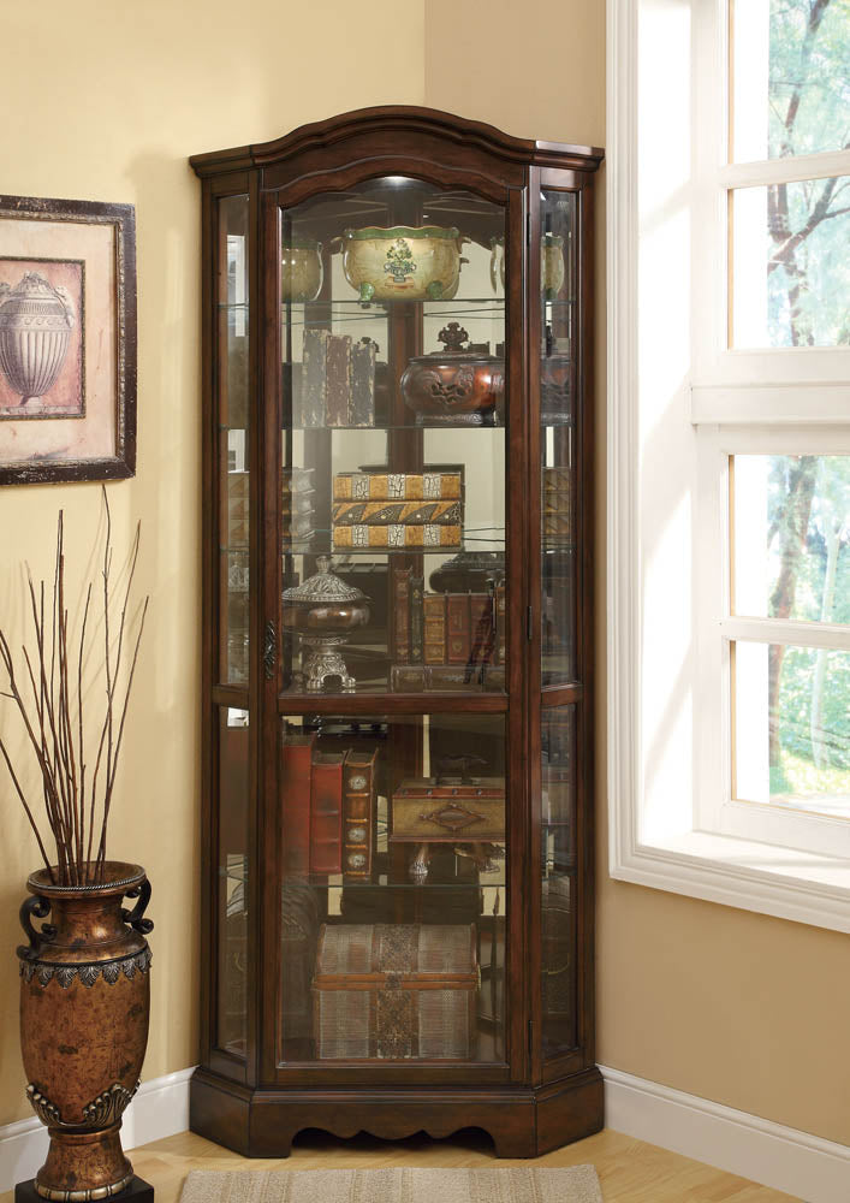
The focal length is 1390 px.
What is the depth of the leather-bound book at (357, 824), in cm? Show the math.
Opposite edges: (360, 751), (359, 881)
Real span: about 29.9 cm
Span in pixels = sqrt((360 - 359)^2 + (881 - 751)^2) = 130 px
Depth = focal length * real span / span in pixels = 1390 * 29.9 / 130 = 319.7 cm
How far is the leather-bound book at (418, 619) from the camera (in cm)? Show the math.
Opposite edges: (417, 577), (417, 663)
Real span: about 19.7 cm
Span in pixels = 663 - 577 = 86 px
Depth = focal length * real span / span in pixels = 1390 * 19.7 / 86 = 318.4 cm
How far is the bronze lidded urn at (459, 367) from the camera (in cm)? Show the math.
Opposite edges: (400, 378), (504, 378)
Real span: about 23.5 cm
Span in pixels = 504 - 400 = 104 px
Depth = focal length * real span / span in pixels = 1390 * 23.5 / 104 = 314.1 cm
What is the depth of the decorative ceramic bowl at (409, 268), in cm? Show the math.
Opposite edges: (342, 264), (462, 262)
Real span: about 26.9 cm
Span in pixels = sqrt((462 - 342)^2 + (264 - 262)^2) = 120 px
Depth = focal length * real span / span in pixels = 1390 * 26.9 / 120 = 311.6 cm
